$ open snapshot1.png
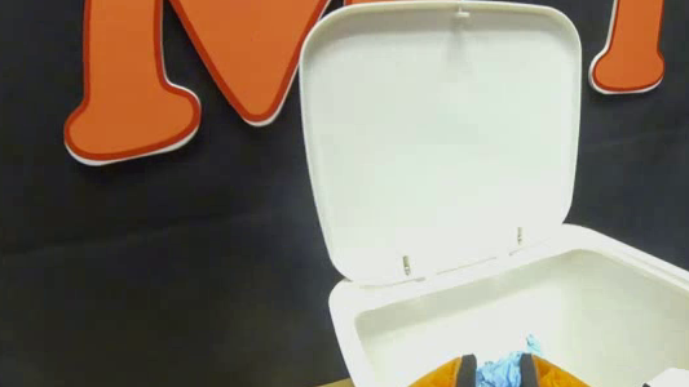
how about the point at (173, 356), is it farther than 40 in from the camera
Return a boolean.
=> False
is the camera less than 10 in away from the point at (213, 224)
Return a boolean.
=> False
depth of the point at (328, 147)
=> 9.6 in
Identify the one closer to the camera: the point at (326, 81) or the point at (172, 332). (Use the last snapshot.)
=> The point at (326, 81)
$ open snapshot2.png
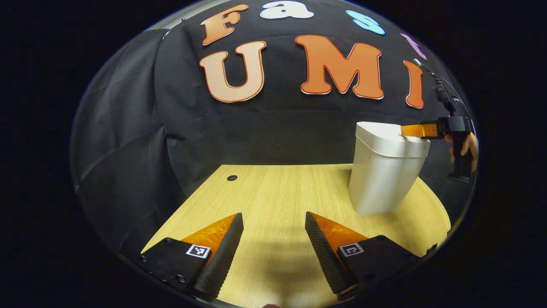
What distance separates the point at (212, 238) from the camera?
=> 3.4 in
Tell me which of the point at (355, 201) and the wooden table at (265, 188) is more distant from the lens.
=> The wooden table at (265, 188)
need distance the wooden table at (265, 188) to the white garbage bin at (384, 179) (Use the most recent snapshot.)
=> 17.6 in
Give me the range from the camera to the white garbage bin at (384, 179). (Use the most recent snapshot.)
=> 10.5 in
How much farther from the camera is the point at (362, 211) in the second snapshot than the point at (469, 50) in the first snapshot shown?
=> 3.8 in
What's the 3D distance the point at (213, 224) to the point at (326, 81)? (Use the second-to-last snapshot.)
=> 7.5 in
